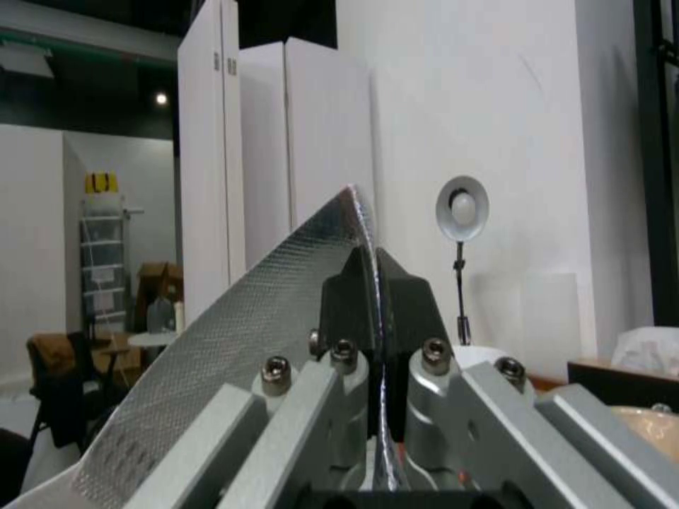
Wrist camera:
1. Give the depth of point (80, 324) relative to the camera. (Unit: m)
Estimated at 3.399 m.
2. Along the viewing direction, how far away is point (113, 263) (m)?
Close to 3.671 m.
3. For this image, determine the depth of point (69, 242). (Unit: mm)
It's about 3230 mm away.
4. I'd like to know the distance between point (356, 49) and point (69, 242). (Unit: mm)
~3129 mm
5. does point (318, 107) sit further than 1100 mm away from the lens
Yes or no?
yes
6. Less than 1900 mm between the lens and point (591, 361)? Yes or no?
yes
